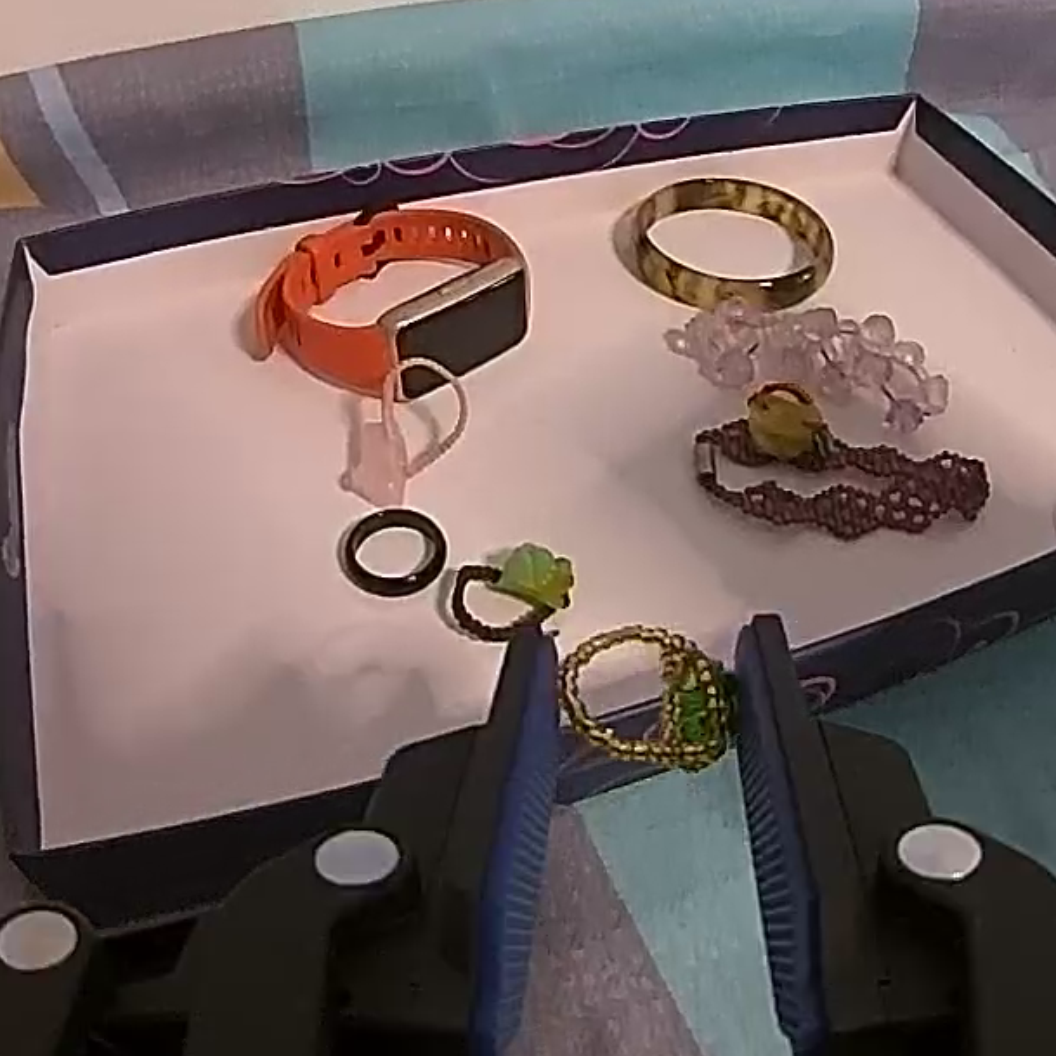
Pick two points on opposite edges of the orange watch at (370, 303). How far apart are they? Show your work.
Real size ≈ 7.4 cm
Opposite edges: (251, 328), (526, 272)
Apparent size = √((526 − 251)² + (328 − 272)²) = 281 px
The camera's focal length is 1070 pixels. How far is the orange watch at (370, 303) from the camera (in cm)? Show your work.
Depth = focal length × real size / apparent size = 1070 × 7.4 / 281 = 28.2 cm
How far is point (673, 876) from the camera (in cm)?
17.9
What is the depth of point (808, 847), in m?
0.082
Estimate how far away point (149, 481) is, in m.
0.236
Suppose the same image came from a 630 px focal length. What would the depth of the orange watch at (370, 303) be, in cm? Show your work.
Depth = focal length × real size / apparent size = 630 × 7.4 / 281 = 16.6 cm
